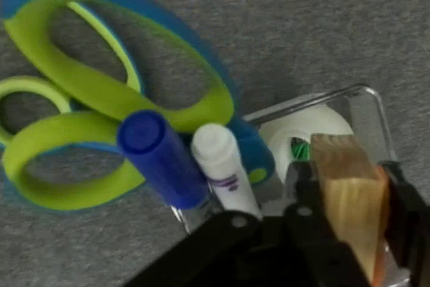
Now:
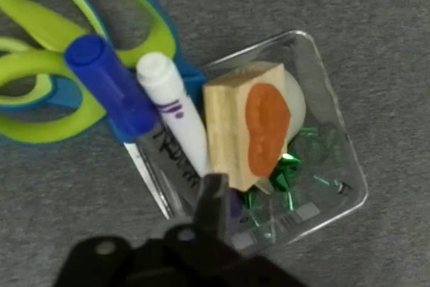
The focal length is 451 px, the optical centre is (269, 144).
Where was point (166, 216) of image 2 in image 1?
hidden
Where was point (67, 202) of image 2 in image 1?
[100, 246]
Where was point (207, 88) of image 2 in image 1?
moved
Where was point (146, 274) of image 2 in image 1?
on the gripper
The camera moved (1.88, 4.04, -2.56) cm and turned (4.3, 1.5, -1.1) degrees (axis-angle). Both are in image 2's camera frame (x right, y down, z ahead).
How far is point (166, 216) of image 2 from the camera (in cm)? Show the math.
Same point in image 1: hidden, so can't triangulate
Depth ≈ 28.4 cm
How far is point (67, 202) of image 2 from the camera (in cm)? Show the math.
Same point in image 1: (100, 246)
Lens distortion: small
Corrected for the turn = (100, 246) rotated by (-4.3, -1.5, 1.1) degrees = (81, 280)
Parallax in y = 280 - 202 = 78 px
Pixels from centre = 280 - 144 = 136 px
Depth = (focal length * move down - pixels from centre * move ahead) / parallax = (451 * 4.04 - 136 * (-2.56)) / 78 = (1822.04 - (-348.16)) / 78 = 2170.2 / 78 = 27.8 cm
